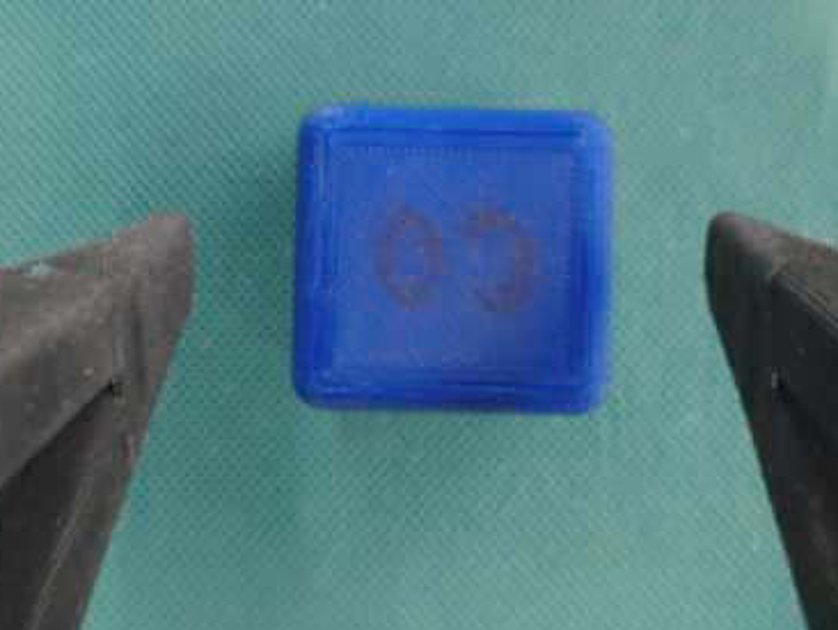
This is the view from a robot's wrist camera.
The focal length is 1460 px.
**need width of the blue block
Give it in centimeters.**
3.9cm.

